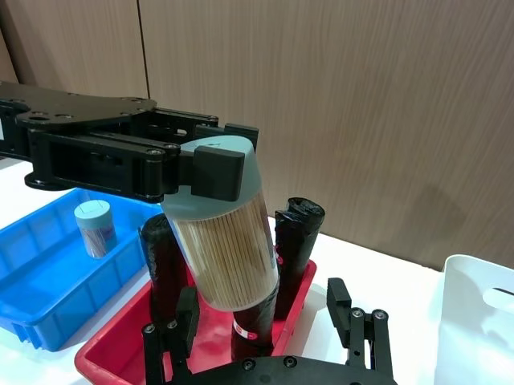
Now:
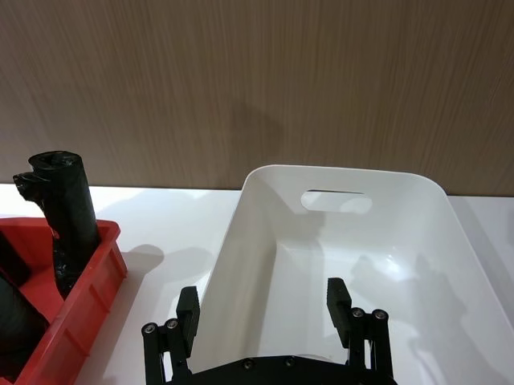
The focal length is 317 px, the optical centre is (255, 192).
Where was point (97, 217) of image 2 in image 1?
hidden
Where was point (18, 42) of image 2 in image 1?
[265, 99]
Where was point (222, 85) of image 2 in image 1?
[423, 168]
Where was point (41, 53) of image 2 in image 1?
[278, 109]
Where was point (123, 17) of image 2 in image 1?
[359, 99]
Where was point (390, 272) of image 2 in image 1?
out of view
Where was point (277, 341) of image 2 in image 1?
out of view
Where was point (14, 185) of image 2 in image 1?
hidden
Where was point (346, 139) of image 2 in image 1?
out of view
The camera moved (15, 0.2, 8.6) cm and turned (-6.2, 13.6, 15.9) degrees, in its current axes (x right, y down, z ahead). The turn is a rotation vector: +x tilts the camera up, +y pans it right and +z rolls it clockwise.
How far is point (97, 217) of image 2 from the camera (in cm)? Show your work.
In image 1: hidden, so can't triangulate
Depth ≈ 47.8 cm
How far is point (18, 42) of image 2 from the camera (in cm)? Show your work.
In image 1: (265, 99)
Lens distortion: small
Without the rotation = (265, 99) rotated by (6.2, -13.6, -15.9) degrees = (155, 69)
Shift in x = 155 − 18 = 137 px
Pixels from centre = 155 − 255 = -100 px
Depth = (focal length × move right − pixels from centre × move ahead) / shift = (317 × 15 − (-100) × 8.6) / 137 = (4755 − (-860)) / 137 = 5615 / 137 = 41.0 cm
